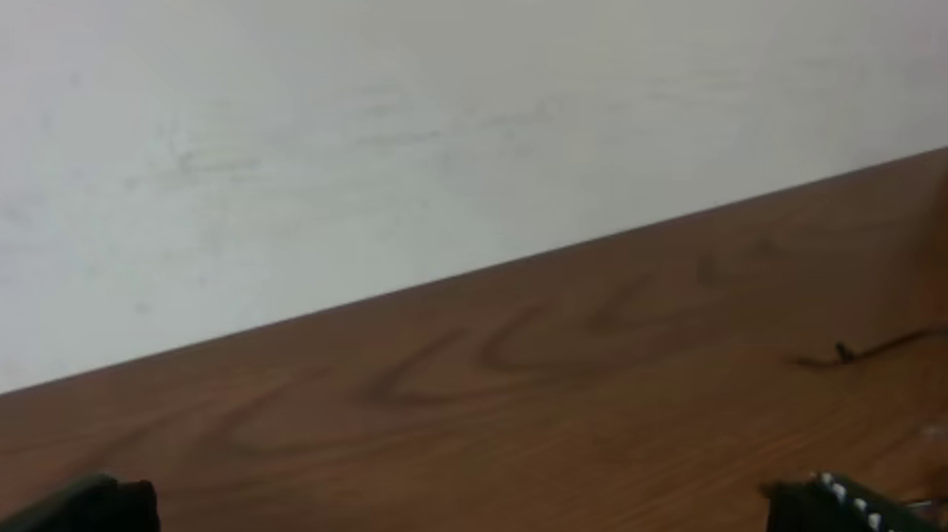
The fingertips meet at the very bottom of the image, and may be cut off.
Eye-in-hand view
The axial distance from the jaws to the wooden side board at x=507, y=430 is 312 millimetres.
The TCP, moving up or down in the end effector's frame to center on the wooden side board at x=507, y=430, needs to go 238 millimetres down.
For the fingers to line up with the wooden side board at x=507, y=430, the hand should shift 28 millimetres right.
